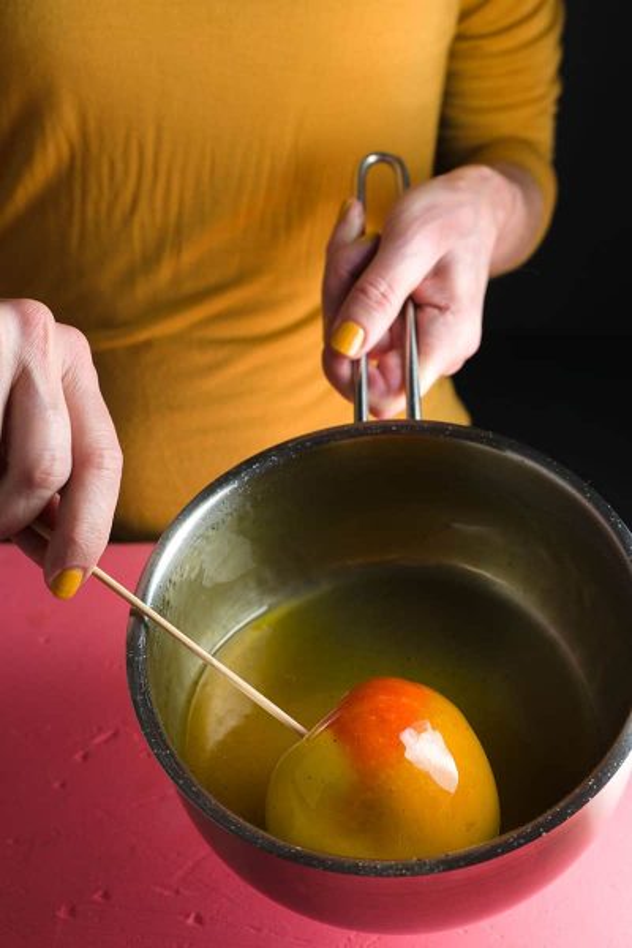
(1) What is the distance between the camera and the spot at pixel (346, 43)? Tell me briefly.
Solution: Estimated at 79.2 centimeters.
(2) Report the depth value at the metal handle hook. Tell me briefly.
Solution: About 76.3 centimeters.
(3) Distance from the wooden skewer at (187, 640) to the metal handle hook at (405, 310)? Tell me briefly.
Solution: Roughly 20.0 centimeters in a straight line.
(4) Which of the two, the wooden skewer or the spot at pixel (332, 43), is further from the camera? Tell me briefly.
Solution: I think the spot at pixel (332, 43).
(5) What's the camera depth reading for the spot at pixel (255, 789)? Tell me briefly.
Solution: That's 64.1 centimeters.
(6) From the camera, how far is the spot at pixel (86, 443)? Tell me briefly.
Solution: 62.3 centimeters from the camera.
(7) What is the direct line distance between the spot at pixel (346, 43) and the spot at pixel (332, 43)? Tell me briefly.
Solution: I get 0.6 centimeters.
